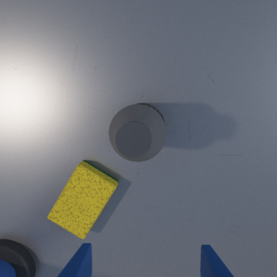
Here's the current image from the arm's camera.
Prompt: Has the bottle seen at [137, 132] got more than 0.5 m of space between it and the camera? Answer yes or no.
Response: No

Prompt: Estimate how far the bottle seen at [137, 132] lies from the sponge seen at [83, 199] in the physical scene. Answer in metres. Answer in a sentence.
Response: That's roughly 0.168 m.

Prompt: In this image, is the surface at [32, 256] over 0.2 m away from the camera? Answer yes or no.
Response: Yes

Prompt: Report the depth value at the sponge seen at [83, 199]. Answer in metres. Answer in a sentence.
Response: The depth is 0.349 m.

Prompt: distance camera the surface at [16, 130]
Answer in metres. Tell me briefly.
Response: 0.370 m from the camera.

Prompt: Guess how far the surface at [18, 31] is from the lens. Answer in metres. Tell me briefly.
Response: Estimated at 0.350 m.

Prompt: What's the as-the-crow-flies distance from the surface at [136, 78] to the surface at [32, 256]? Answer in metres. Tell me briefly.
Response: Around 0.297 m, point to point.

